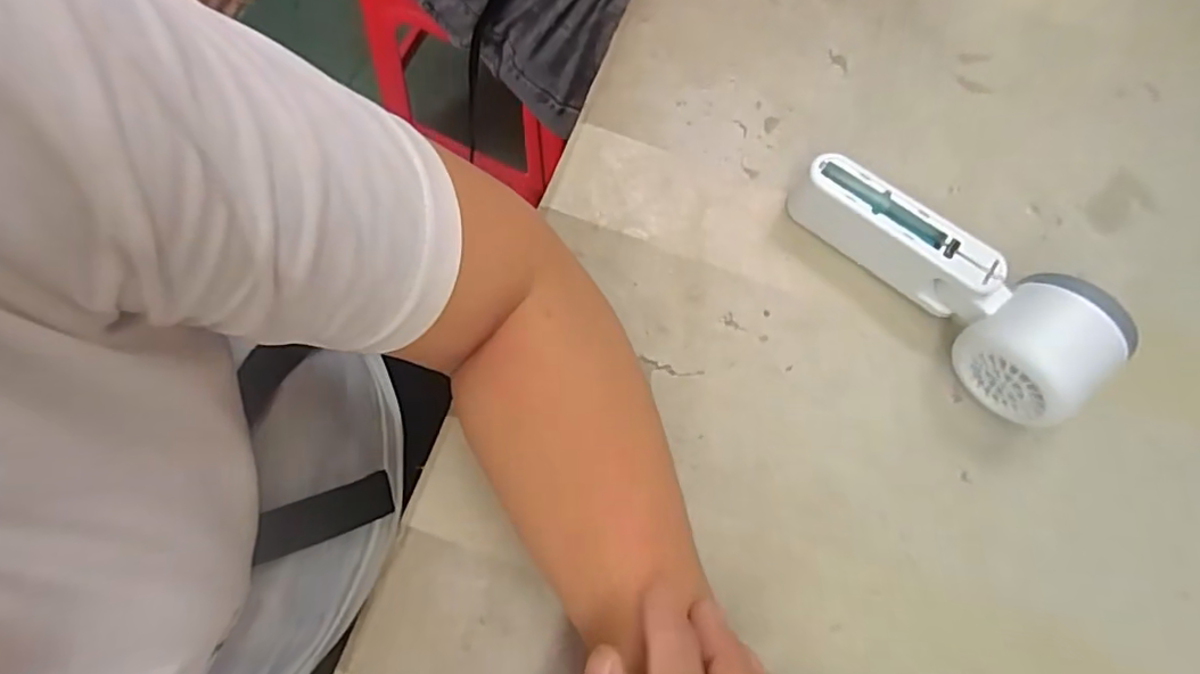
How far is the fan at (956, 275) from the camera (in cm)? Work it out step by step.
Endpoints: (786, 198), (1118, 371)
True span ≈ 18.4 cm
Apparent span = √((1118 - 786)² + (371 - 198)²) = 374 px
Focal length ≈ 650 px
Depth = focal length × true span / apparent span = 650 × 18.4 / 374 = 32.0 cm
